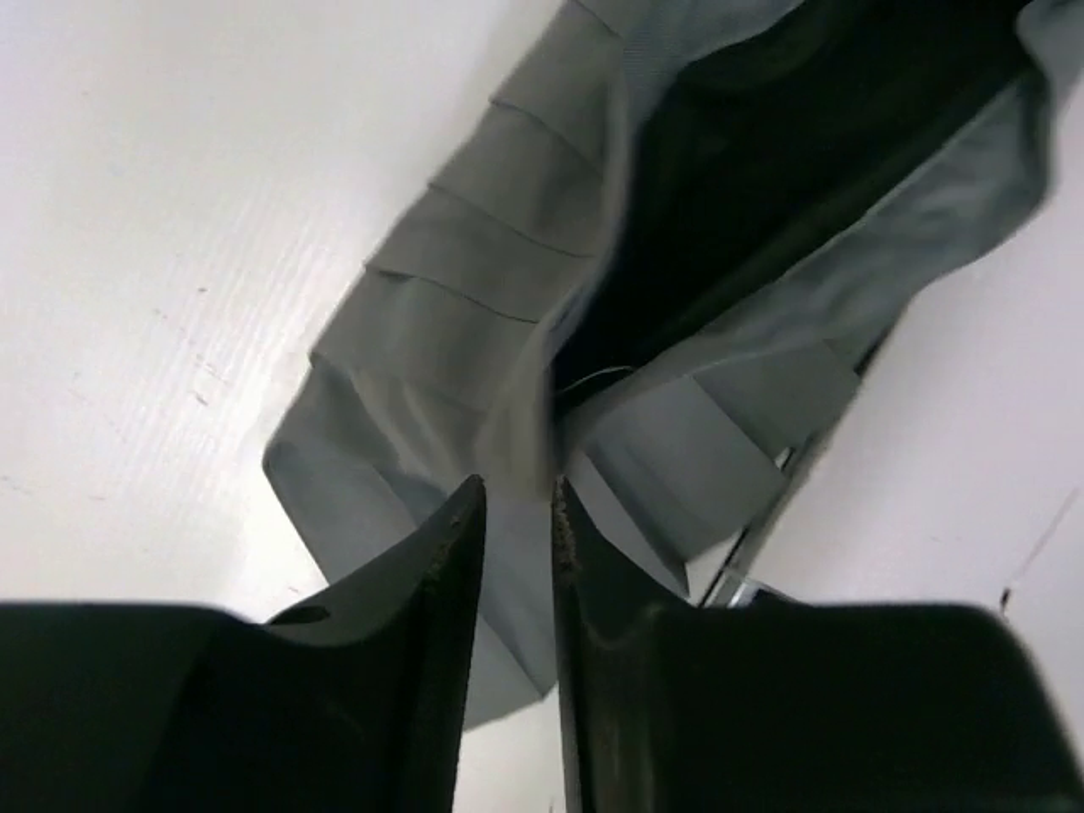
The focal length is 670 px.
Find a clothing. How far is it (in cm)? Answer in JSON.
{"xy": [717, 292], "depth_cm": 27.5}
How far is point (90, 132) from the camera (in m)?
0.278
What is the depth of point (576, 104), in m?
0.274
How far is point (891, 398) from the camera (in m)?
0.338
